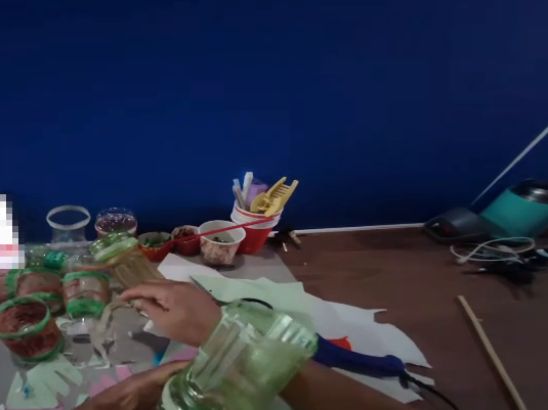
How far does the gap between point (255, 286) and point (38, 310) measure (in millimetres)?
311

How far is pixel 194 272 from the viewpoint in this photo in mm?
492

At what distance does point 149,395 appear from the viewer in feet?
0.731

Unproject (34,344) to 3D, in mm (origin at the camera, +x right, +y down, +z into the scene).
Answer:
(-247, 202, 274)

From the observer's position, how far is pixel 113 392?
215 mm

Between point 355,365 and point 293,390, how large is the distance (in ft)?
0.559

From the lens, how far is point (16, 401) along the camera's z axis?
254 millimetres

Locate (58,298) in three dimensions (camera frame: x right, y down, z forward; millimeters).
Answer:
(-276, 165, 358)

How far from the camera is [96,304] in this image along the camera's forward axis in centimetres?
35.8

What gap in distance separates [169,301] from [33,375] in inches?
8.51

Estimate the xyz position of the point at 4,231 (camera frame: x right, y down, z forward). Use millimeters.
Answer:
(-394, 49, 389)

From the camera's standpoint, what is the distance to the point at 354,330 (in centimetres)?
46.4

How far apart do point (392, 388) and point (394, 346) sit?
2.59 inches

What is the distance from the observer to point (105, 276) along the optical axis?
0.396 meters

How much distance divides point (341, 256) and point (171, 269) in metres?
0.296

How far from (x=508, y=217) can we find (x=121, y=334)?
71.2 cm

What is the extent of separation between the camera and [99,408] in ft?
0.664

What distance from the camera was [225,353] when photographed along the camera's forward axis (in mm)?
195
